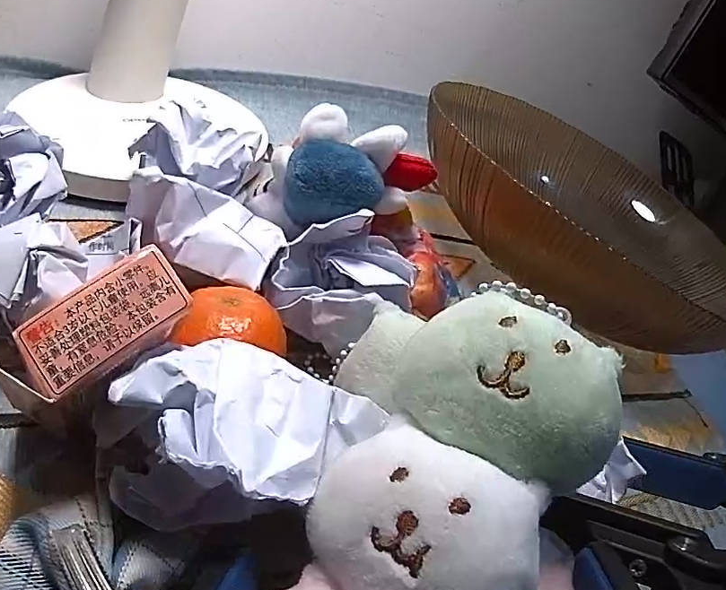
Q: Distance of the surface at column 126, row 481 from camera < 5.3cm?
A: nope
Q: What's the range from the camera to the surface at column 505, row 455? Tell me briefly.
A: It's 10.0cm away.
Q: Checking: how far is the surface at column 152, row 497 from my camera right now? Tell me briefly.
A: 11.8cm.
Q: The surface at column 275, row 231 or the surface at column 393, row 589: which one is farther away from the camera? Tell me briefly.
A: Farther: the surface at column 275, row 231
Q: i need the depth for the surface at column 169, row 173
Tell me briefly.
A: It's roughly 19.6cm from the lens.
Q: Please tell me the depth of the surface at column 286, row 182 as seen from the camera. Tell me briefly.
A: It's about 20.0cm away.
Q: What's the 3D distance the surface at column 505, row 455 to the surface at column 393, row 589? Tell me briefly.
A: Around 3.3cm, point to point.
